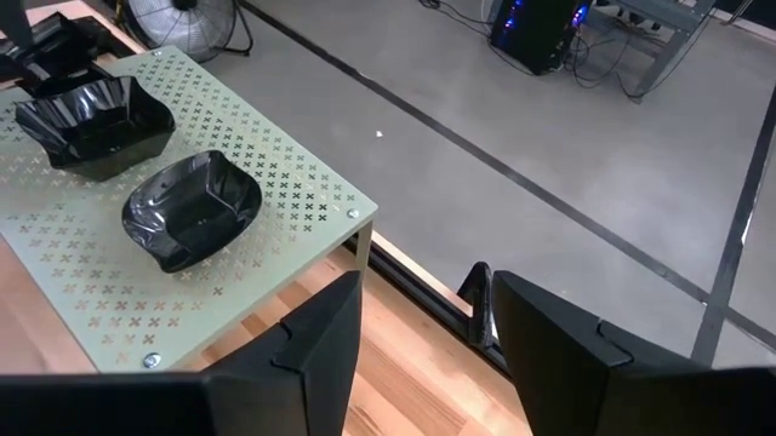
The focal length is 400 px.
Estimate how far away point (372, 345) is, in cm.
40.0
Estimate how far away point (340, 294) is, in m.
0.09
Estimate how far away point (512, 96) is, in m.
2.40
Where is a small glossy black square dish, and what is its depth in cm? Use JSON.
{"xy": [192, 206], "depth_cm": 29.6}
